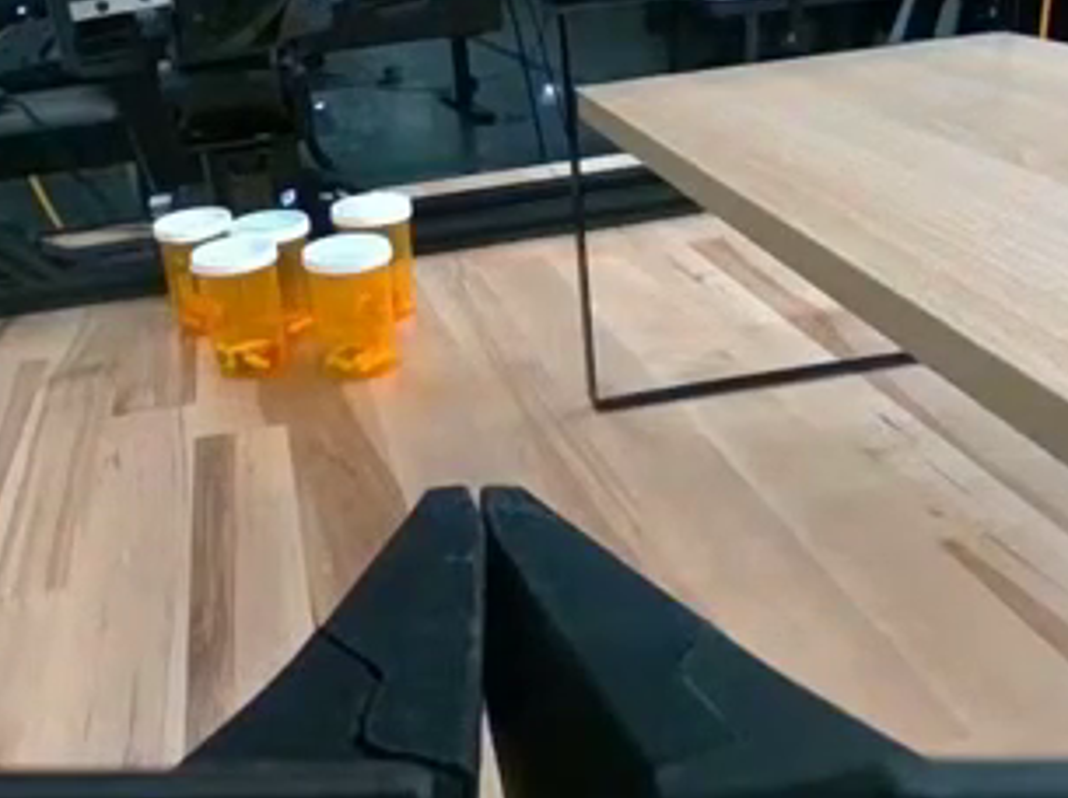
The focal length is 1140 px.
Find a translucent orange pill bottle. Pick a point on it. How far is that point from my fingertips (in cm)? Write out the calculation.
Where the fingertips would meet: at (491, 525), depth ≈ 10.9 cm
Translucent orange pill bottle: at (348, 260), depth ≈ 56.3 cm
Ahead = object depth − fingertip depth = 56.3 − 10.9 = 45.4 cm
Right of the fingertips ≈ -2.7 cm
Down from the fingertips ≈ -5.4 cm
Total distance = √(ahead² + right² + down²) = √(45.4² + (-2.7)² + (-5.4)²) = 45.8 cm
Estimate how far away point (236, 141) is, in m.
0.707
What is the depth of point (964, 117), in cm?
36.9
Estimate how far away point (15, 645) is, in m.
0.402
